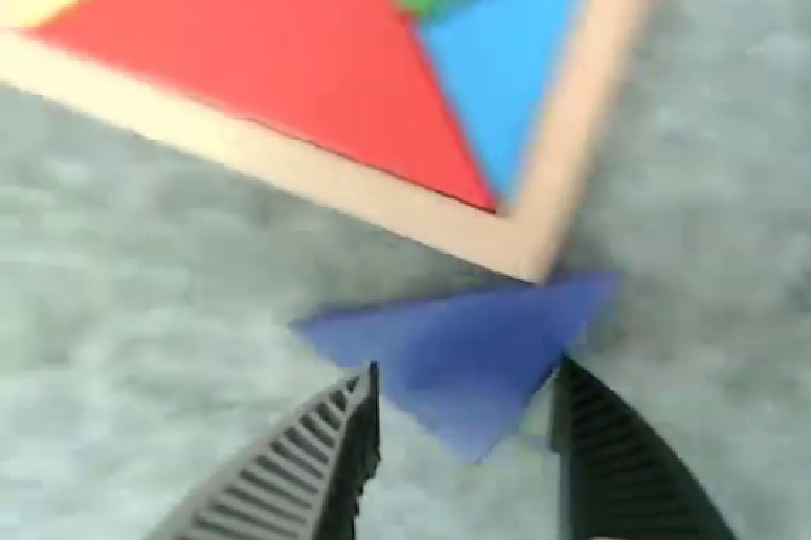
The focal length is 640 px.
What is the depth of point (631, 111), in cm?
11.1
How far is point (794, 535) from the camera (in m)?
0.132
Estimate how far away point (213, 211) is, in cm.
12.8
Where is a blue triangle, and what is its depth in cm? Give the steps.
Position in the image: (465, 360)
Opposite edges: (453, 297), (478, 458)
Apparent span = sqrt((478 - 453)^2 + (458 - 297)^2) = 163 px
True span ≈ 3.1 cm
Depth = focal length * true span / apparent span = 640 * 3.1 / 163 = 12.2 cm
